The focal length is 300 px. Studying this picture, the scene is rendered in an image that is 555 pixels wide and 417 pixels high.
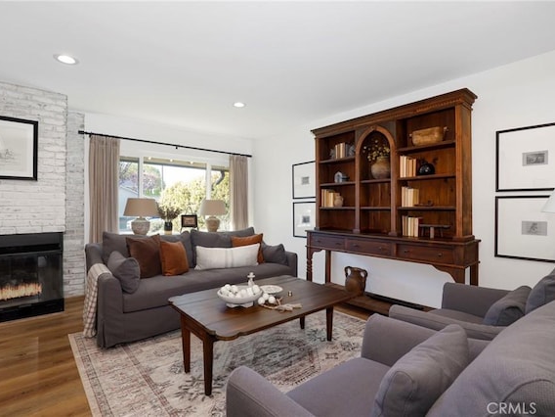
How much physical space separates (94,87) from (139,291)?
2.31m

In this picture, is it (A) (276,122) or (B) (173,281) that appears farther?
(A) (276,122)

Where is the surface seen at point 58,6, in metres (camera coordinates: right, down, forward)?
(-1.47, -1.35, 1.97)

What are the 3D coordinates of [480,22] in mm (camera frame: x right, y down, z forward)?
(1462, -1343, 2186)

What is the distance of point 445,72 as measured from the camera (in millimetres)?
3008

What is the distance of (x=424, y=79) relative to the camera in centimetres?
316

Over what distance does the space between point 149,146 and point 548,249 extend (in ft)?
16.4

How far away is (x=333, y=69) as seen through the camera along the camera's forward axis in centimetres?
291

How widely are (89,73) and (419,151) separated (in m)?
3.57

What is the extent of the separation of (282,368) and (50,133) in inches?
144

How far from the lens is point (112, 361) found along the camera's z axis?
2.35 meters

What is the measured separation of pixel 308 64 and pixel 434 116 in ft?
5.16

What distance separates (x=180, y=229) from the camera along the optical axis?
4.99 meters

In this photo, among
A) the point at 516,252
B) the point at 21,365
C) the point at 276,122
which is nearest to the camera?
the point at 21,365

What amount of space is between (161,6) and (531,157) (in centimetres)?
323

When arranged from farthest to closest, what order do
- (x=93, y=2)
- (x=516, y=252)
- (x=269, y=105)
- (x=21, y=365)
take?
1. (x=269, y=105)
2. (x=516, y=252)
3. (x=21, y=365)
4. (x=93, y=2)

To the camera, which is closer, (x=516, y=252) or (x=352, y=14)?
(x=352, y=14)

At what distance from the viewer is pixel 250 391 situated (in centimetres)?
108

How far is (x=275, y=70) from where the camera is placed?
9.55 ft

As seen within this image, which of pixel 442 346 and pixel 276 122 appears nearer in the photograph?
pixel 442 346

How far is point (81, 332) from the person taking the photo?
114 inches

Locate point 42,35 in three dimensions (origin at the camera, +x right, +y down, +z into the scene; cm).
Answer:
(-184, -135, 231)

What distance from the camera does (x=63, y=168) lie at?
11.7 ft
